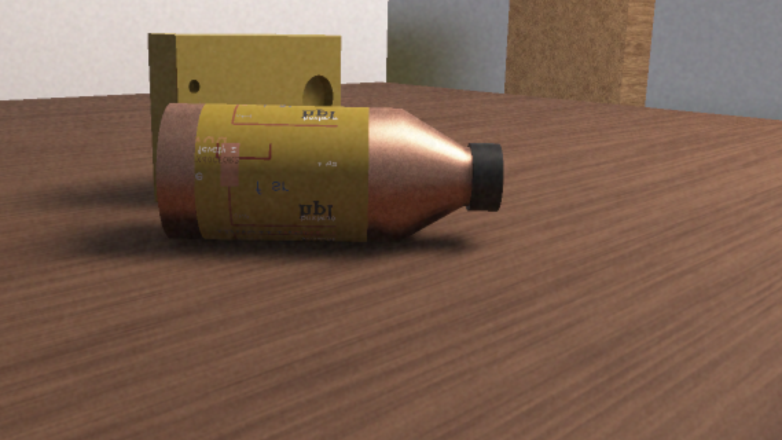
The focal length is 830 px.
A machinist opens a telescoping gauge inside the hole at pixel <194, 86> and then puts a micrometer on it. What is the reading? 7 mm.
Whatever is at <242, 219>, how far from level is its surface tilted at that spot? 59 degrees.
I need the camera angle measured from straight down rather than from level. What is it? 76 degrees.
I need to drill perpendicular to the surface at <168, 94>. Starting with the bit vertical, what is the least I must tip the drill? 90 degrees.
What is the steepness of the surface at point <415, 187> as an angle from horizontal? 90 degrees.
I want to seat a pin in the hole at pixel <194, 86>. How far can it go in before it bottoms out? 5 mm.
